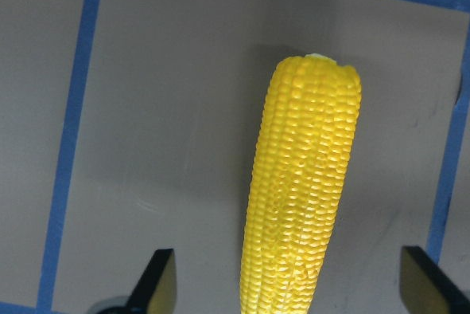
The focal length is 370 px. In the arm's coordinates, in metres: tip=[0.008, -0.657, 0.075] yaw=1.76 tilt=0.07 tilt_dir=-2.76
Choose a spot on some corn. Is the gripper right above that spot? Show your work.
Corn: at (305, 186)
Going straight down, the gripper lands at: (280, 233)
Offset right in the picture ≈ 0.013 m
Offset up in the picture ≈ 0.025 m
Picture right, in the arm's axes = (cos(yaw), sin(yaw)) = (cos(1.76), sin(1.76)) = (-0.188, 0.982)
Picture up, in the arm's axes = (-sin(yaw), cos(yaw)) = (-0.982, -0.188)
Move = offset right × picture right + offset up × picture up = 0.013 × (-0.188, 0.982) + 0.025 × (-0.982, -0.188) = (-0.027, 0.008) m
Goal = tip + move = (0.008, -0.657) + (-0.027, 0.008) = (-0.019, -0.649) m
Length of the move = √((-0.027)² + 0.008²) = 0.028 m
Lined up (within 0.02 m)? 0.028 ≥ 0.02, so no
